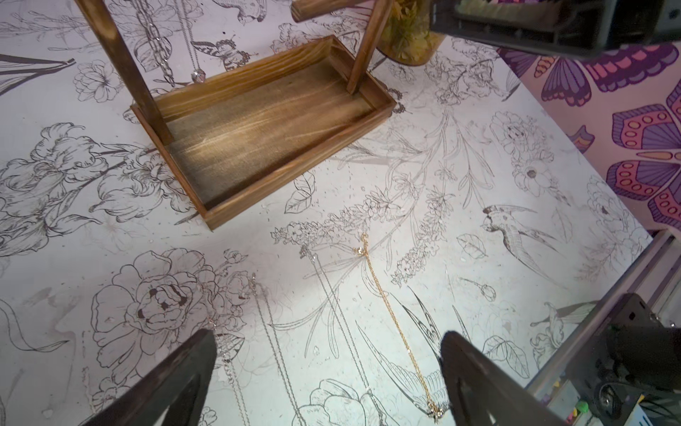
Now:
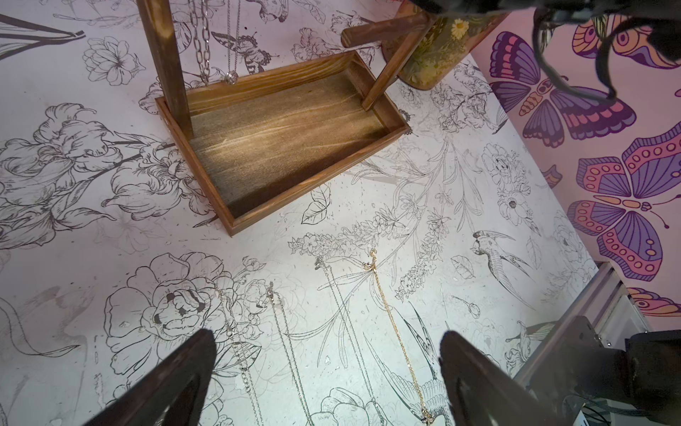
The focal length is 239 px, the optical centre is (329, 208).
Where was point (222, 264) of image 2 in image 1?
[203, 258]
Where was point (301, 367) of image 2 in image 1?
[287, 358]
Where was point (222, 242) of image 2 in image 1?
[203, 237]
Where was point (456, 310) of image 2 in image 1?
[465, 293]
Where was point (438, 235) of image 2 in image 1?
[440, 214]
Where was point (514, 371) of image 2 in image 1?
[544, 359]
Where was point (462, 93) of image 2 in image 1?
[463, 63]
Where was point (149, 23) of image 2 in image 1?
[92, 26]
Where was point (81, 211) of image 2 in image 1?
[71, 217]
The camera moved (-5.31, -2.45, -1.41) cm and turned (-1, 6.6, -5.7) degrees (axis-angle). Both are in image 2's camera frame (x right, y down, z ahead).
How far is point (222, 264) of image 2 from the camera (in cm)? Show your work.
Match in image 1: (203, 258)
Lens distortion: small
Without the rotation = (203, 258) rotated by (1, -6.6, 5.7) degrees = (161, 242)
Shift in x = 161 - 222 = -61 px
Pixels from centre = 161 - 329 = -168 px
Depth = (focal length × move right - pixels from centre × move ahead) / shift = (239 × (-5.31) - (-168) × (-1.41)) / (-61) = (-1269.09 - 236.88) / (-61) = -1505.97 / (-61) = 24.7 cm
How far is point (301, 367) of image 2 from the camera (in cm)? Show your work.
Match in image 1: (287, 358)
Lens distortion: small, but non-square pixels can throw off triangulation
Estimated depth ≈ 24.7 cm
